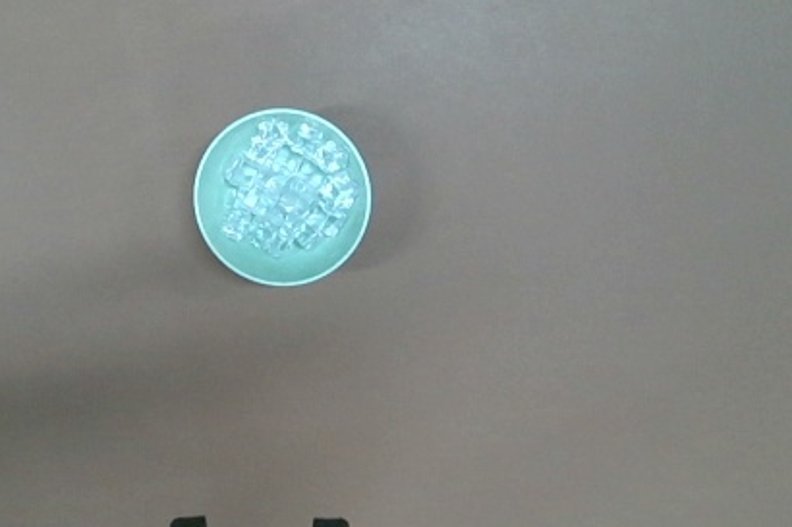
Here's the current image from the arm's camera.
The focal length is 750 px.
What depth would a depth sensor at the camera report for the pale green bowl? Measure in centimetres.
58.7 cm.

Would the pale green bowl make it through a 20 cm-wide passage? Write 1 for yes and 0 for no.
1

